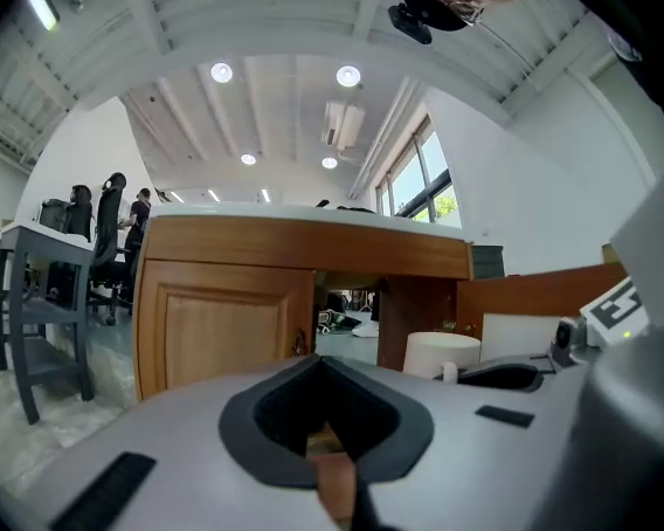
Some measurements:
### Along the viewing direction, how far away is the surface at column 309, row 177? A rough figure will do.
I'd say 663 cm.

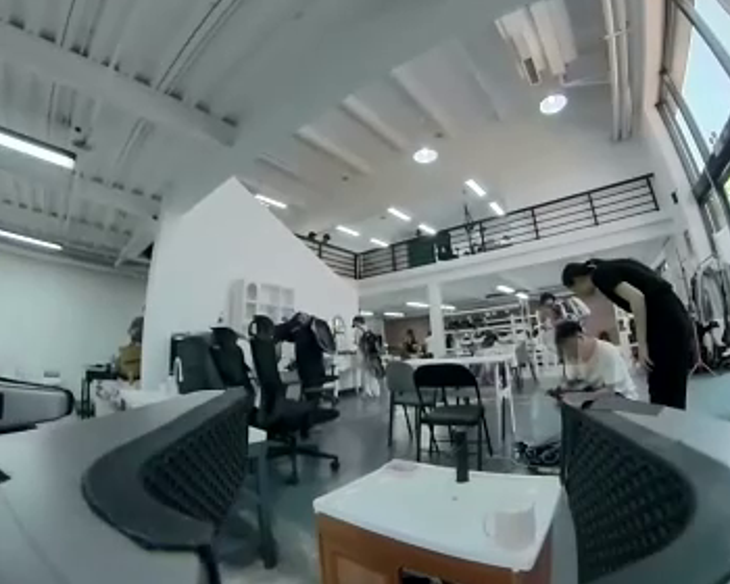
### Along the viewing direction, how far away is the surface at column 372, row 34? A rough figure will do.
I'd say 126 cm.

